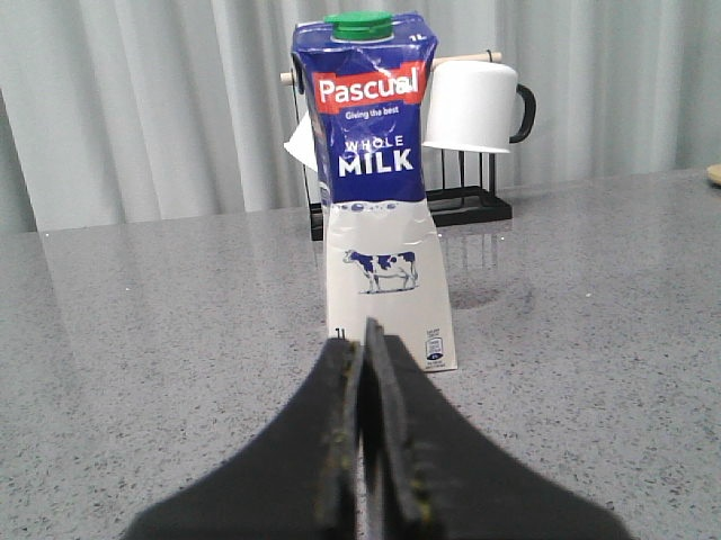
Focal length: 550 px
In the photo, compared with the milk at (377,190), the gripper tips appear lower.
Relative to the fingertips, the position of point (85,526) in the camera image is lower.
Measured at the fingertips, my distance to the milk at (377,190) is 0.17 metres.
